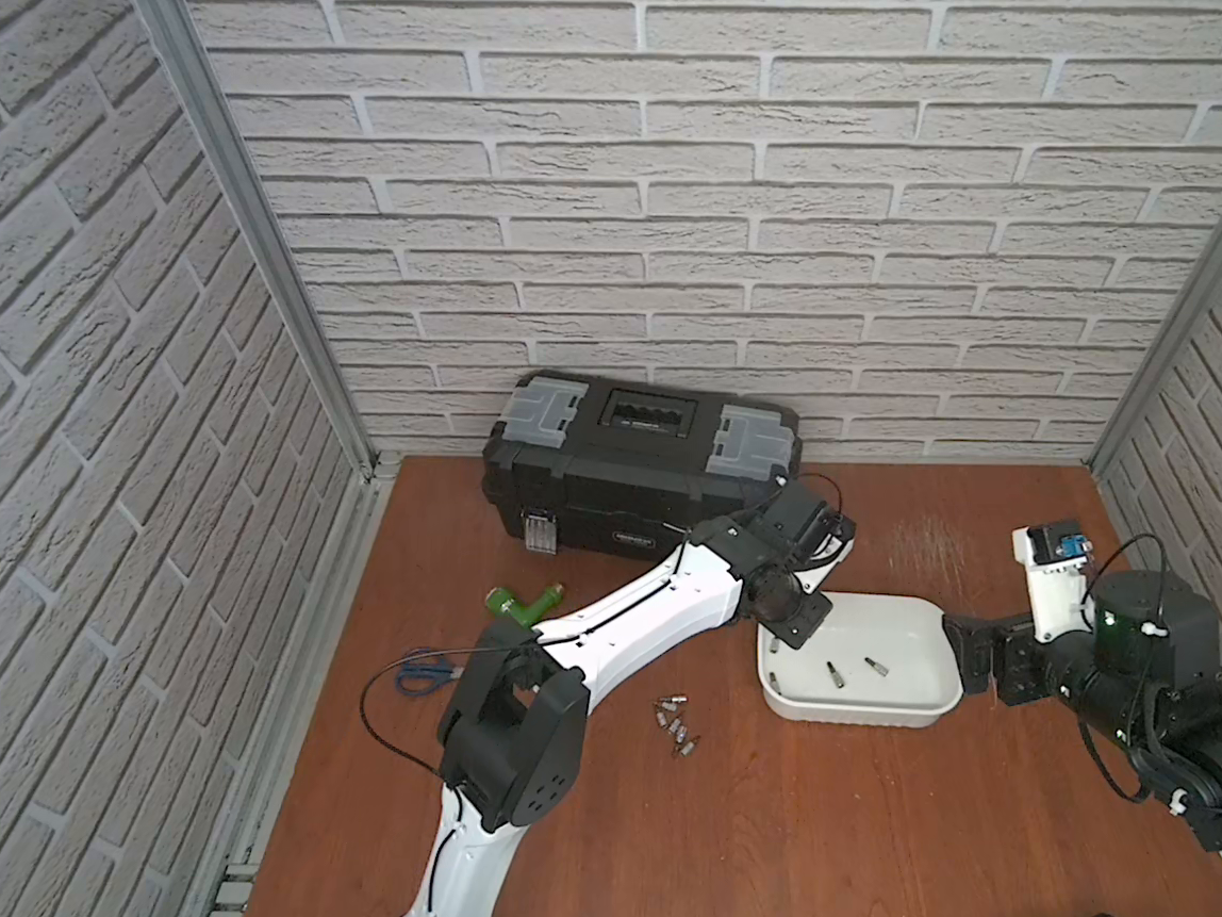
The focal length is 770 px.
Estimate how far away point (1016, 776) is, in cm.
91.2
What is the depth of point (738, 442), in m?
1.002
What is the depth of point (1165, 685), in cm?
48.7
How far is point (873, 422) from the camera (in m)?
1.208
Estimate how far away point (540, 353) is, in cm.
111.4
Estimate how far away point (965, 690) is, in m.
0.638
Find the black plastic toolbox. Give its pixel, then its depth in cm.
(653, 463), 98.2 cm
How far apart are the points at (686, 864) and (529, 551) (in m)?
0.468
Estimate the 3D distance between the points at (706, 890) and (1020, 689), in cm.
41.7
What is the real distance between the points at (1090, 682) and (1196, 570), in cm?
61.8
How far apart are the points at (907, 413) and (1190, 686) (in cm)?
76.8
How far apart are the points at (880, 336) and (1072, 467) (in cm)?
41.2
